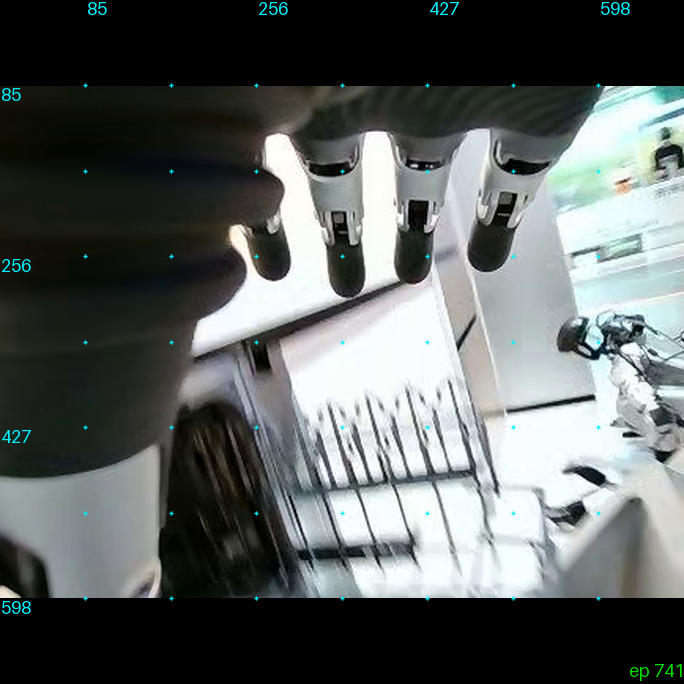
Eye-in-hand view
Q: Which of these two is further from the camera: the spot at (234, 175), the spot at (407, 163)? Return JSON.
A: {"value": "spot at (407, 163)"}
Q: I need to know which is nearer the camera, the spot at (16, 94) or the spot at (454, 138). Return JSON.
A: {"value": "spot at (16, 94)"}
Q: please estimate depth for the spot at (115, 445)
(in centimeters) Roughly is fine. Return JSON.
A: {"value_cm": 8}
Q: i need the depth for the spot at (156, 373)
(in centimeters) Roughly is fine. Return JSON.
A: {"value_cm": 7}
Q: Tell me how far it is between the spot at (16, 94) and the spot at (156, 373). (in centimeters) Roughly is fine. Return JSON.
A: {"value_cm": 4}
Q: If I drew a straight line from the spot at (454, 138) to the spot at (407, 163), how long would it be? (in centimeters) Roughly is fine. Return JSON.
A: {"value_cm": 3}
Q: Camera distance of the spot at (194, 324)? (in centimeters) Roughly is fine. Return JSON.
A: {"value_cm": 8}
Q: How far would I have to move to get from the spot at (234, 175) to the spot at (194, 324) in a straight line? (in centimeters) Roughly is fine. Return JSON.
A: {"value_cm": 2}
